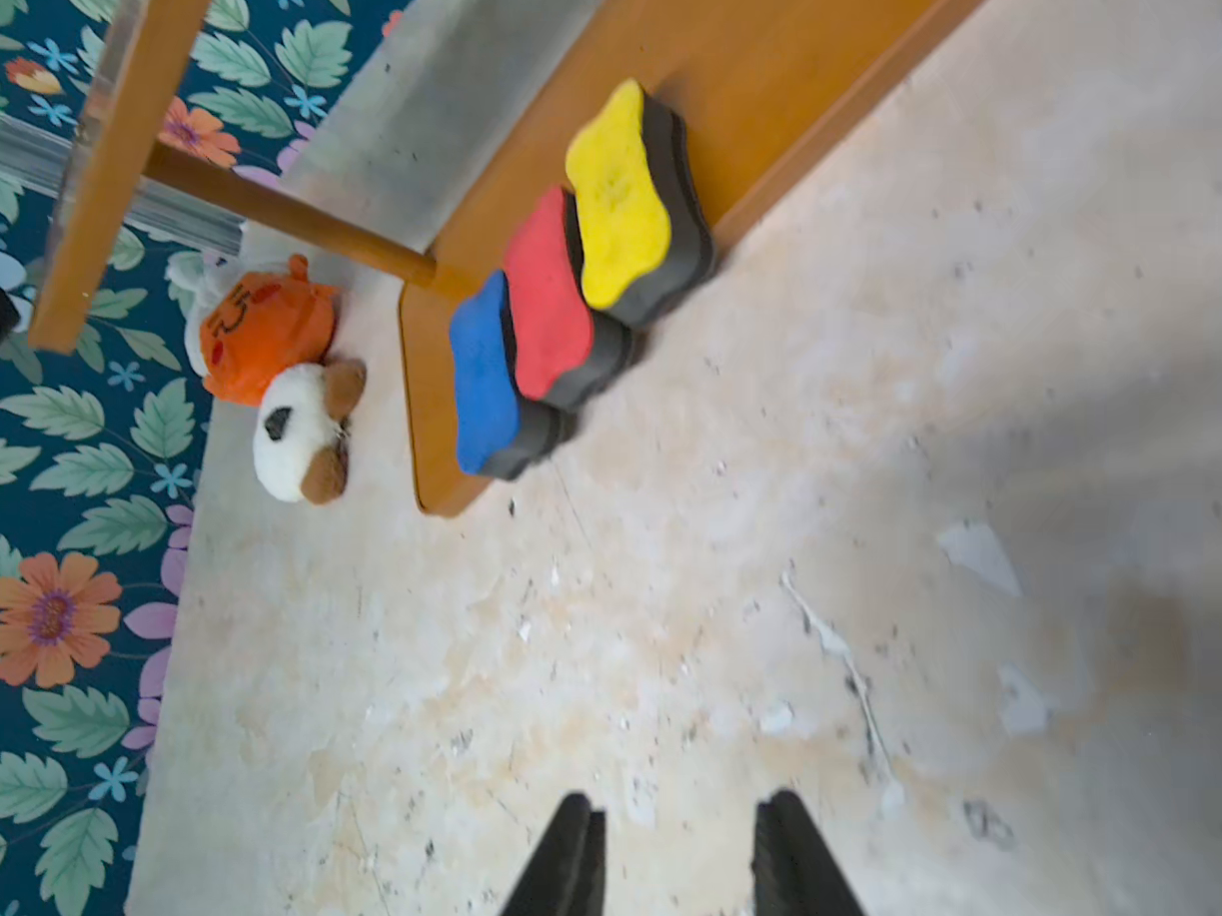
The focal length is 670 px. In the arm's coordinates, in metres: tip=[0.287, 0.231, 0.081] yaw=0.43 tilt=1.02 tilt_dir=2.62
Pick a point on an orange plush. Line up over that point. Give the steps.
Orange plush: pixel (271, 325)
Spot straight below the gripper: (895, 775)
Error right in the image: about -0.351 m
Error up in the image: about 0.205 m
Image right, in the arm's axes = (cos(yaw), sin(yaw)) = (cos(0.43), sin(0.43)) = (0.909, 0.417)
Image up, in the arm's axes = (-sin(yaw), cos(yaw)) = (-0.417, 0.909)
Move = error right * image right + error up * image up = -0.351 * (0.909, 0.417) + 0.205 * (-0.417, 0.909) = (-0.405, 0.040) m
Target = tip + move = (0.287, 0.231) + (-0.405, 0.040) = (-0.118, 0.271) m
Length of the move = sqrt((-0.405)^2 + 0.040^2) = 0.407 m
Lined up already (within 0.02 m)? 0.407 >= 0.02, so no
